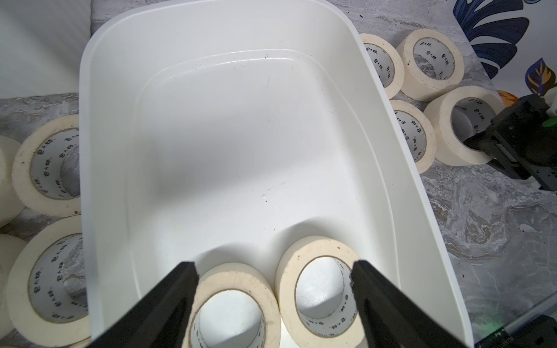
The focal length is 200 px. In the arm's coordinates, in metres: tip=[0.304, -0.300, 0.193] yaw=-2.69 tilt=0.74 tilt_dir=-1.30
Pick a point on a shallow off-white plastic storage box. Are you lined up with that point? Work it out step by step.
Shallow off-white plastic storage box: at (244, 148)
Where the gripper would land if lowered straight down: (254, 239)
Gap right in the image ≈ -0.016 m
Gap up in the image ≈ 0.120 m
Image right, in the arm's axes = (cos(yaw), sin(yaw)) = (cos(-2.69), sin(-2.69)) = (-0.900, -0.436)
Image up, in the arm's axes = (-sin(yaw), cos(yaw)) = (0.436, -0.900)
Move = gap right × image right + gap up × image up = -0.016 × (-0.900, -0.436) + 0.120 × (0.436, -0.900) = (0.067, -0.101) m
Goal = tip + move = (0.304, -0.300) + (0.067, -0.101) = (0.371, -0.401) m
Length of the move = √(0.067² + (-0.101)²) = 0.121 m
Lined up (within 0.02 m)? 0.121 ≥ 0.02, so no
